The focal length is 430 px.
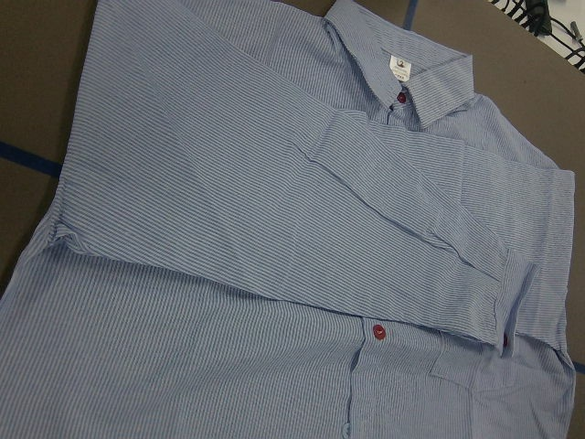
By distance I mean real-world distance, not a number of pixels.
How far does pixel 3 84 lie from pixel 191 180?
139mm

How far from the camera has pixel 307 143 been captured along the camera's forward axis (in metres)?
0.37

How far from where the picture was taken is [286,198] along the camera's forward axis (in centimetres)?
35.5

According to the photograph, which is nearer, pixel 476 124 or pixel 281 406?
pixel 281 406

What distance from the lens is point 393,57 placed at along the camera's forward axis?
442 millimetres

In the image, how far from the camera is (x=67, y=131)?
0.30 meters

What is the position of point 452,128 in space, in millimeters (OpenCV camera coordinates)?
(173, -101, 459)

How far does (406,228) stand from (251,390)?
0.20 metres

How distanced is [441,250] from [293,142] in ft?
0.59

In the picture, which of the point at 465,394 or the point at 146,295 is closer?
the point at 146,295

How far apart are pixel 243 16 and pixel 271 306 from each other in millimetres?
252

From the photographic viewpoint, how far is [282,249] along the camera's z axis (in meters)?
0.34

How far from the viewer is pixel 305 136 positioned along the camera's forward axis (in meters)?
0.37

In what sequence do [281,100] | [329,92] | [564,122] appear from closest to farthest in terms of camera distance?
[281,100] → [329,92] → [564,122]

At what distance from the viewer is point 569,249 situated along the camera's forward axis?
49.6 cm

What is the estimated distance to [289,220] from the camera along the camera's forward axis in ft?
1.15

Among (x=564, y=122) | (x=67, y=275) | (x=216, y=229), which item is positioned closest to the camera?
(x=67, y=275)

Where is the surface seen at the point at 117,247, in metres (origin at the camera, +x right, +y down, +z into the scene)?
(-0.120, 0.017, 0.292)

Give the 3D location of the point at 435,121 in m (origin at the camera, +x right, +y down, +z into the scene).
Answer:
(0.148, -0.104, 0.440)

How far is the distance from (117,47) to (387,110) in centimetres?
25.2

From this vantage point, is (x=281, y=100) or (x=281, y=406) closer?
(x=281, y=406)

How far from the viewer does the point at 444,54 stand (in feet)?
1.55

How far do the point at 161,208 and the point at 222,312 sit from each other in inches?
3.48
